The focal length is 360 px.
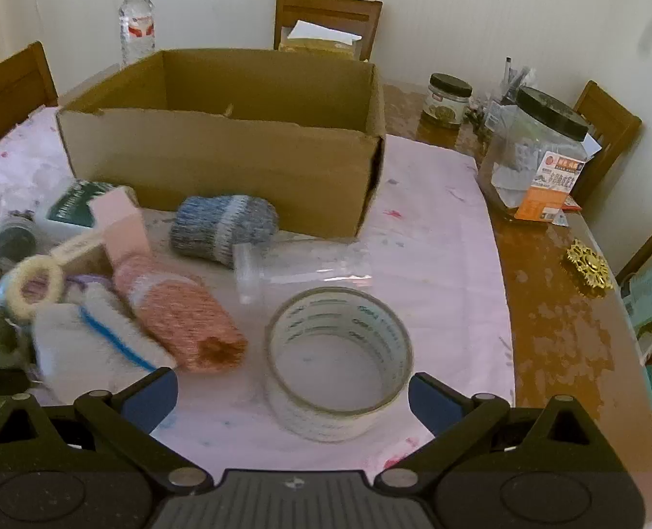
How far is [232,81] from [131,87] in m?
0.129

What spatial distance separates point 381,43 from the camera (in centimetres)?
116.2

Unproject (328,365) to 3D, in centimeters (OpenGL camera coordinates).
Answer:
(0.2, -6.5, -22.8)

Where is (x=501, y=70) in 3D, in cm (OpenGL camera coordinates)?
(69.8, 76.4, -113.5)

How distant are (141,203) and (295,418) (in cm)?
24.5

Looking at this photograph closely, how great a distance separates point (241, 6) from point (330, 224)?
4.251ft

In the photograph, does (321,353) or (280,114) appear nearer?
(321,353)

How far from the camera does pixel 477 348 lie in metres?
0.251

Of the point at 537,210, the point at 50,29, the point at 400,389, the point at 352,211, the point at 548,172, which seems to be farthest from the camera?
the point at 50,29

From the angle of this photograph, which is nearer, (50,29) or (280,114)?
(280,114)

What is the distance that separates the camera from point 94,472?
0.046m

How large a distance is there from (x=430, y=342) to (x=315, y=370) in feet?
0.288

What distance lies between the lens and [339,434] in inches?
7.08

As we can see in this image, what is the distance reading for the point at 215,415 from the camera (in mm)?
193

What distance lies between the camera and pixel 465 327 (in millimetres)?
262

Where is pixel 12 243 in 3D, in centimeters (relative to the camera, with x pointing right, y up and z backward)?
(-26.6, 2.4, -22.2)

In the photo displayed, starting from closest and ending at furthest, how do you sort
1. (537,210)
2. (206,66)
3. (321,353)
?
(321,353) < (537,210) < (206,66)

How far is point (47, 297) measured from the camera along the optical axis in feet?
0.578

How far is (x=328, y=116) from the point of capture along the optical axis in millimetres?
432

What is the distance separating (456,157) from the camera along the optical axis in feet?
1.503

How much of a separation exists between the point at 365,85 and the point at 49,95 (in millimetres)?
687

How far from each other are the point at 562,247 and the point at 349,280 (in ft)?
0.929

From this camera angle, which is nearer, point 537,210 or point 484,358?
point 484,358
